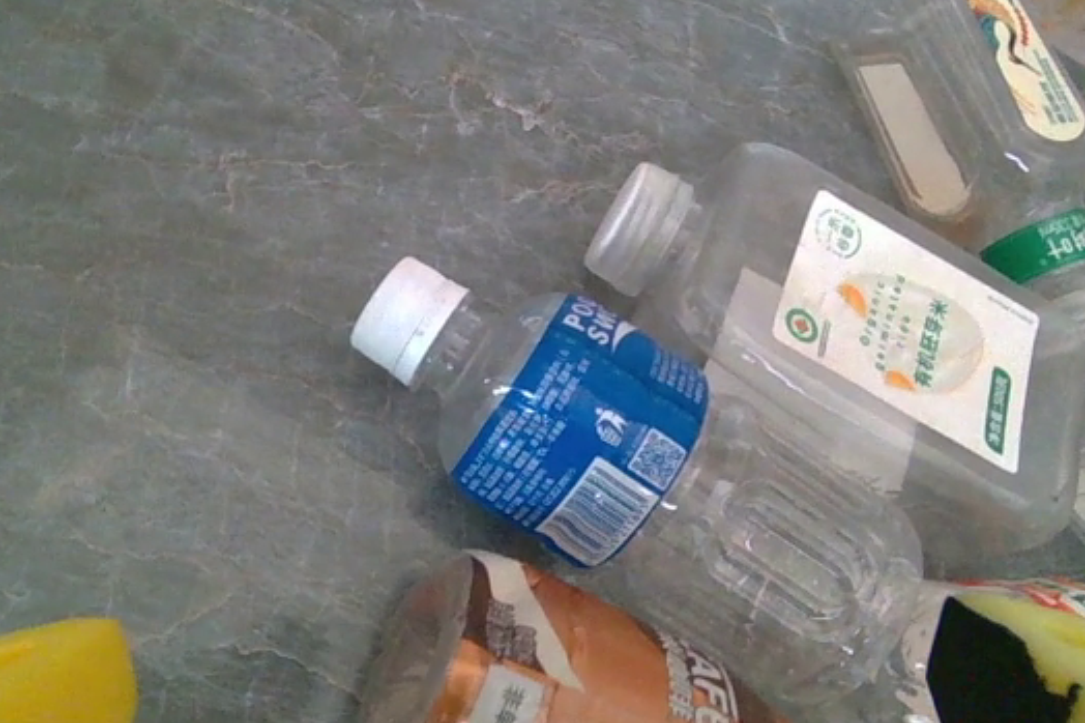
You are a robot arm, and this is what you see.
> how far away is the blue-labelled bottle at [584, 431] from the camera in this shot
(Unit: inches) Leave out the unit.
7.7
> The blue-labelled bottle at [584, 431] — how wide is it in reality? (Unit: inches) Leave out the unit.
2.3
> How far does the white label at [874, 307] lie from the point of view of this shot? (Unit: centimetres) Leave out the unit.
25.0
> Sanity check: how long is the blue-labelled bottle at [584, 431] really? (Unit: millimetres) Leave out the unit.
159
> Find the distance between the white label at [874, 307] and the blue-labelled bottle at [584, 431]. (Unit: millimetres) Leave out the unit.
113
